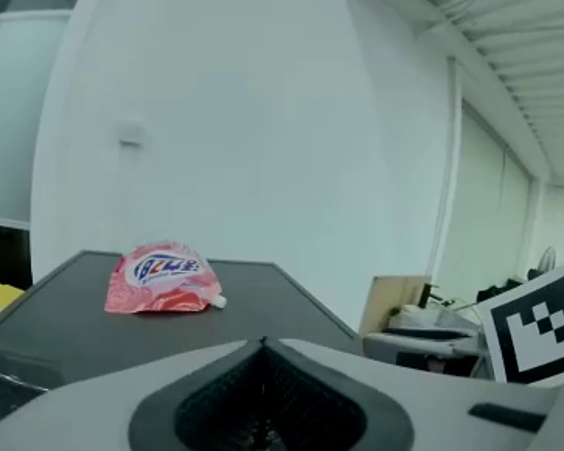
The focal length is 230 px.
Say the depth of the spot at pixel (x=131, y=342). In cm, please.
Approximately 26.2cm.

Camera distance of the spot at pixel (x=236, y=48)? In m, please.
I'd estimate 0.831m.

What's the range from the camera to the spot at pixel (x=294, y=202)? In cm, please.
106.2cm or so.

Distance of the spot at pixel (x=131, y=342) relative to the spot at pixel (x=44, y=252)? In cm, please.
~81.8cm

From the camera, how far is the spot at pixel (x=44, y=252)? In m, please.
Roughly 0.647m.

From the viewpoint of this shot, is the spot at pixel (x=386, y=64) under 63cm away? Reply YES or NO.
NO

